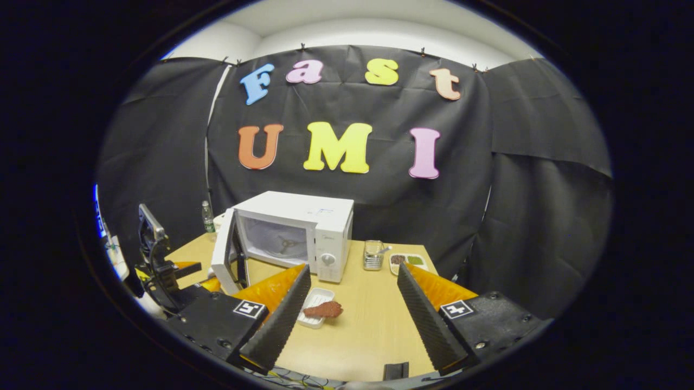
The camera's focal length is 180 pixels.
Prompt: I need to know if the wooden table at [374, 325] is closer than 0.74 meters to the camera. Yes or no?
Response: yes

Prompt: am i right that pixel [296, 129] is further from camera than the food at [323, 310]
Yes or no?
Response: yes

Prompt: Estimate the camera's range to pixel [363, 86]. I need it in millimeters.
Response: approximately 786 millimeters

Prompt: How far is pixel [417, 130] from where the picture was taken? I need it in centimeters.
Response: approximately 80.5 centimeters

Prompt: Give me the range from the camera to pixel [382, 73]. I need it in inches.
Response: approximately 29.1 inches

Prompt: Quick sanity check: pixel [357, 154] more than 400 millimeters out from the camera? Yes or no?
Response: yes

